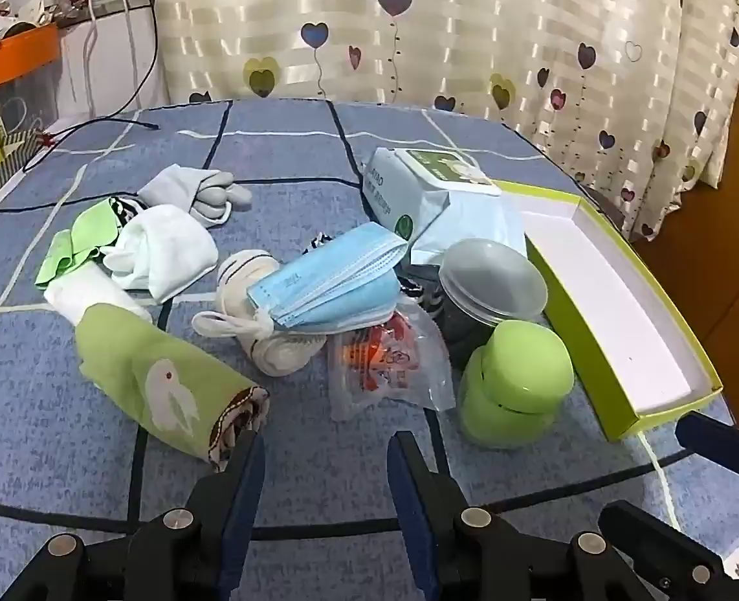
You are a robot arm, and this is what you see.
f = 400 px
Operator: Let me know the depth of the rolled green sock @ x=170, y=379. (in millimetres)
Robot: about 160 mm
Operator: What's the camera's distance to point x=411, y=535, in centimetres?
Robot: about 8.2 cm
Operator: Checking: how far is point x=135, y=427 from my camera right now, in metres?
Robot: about 0.184 m
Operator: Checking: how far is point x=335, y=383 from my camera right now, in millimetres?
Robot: about 218 mm
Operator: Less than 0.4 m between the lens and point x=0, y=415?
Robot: yes
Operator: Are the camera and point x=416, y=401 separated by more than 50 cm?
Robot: no
